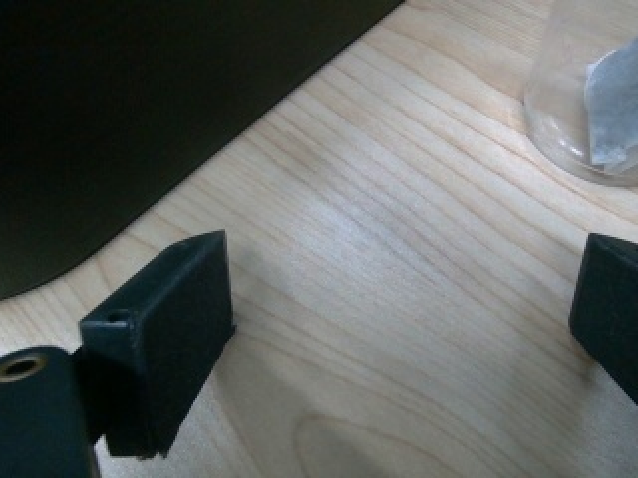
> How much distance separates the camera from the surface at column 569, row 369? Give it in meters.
0.091 meters
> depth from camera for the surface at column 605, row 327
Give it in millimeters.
75 millimeters
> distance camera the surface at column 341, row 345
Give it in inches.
3.9 inches
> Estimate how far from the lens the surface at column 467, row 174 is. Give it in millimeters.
117 millimeters
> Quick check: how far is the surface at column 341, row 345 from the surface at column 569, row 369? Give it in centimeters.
5.1 centimeters
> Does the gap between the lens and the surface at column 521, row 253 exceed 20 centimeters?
no
